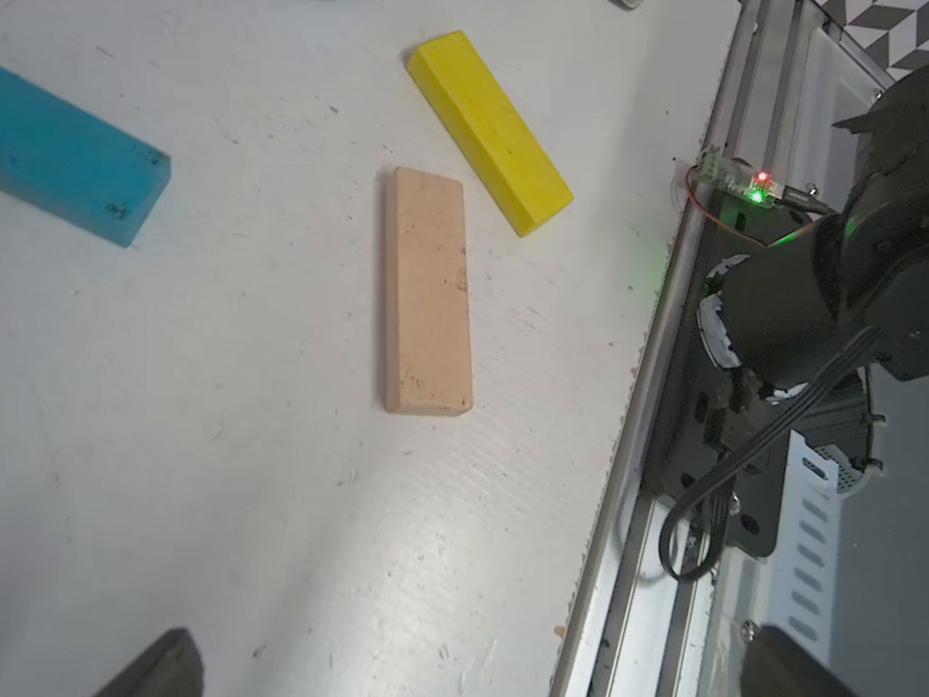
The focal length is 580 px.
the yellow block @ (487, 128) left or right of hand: Right.
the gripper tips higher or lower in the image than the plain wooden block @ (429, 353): Lower.
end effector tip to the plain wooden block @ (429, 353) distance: 12.1 cm.
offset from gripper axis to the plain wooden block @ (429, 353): Left 0.6 cm and down 2.0 cm.
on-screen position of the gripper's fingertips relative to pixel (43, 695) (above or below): Above.
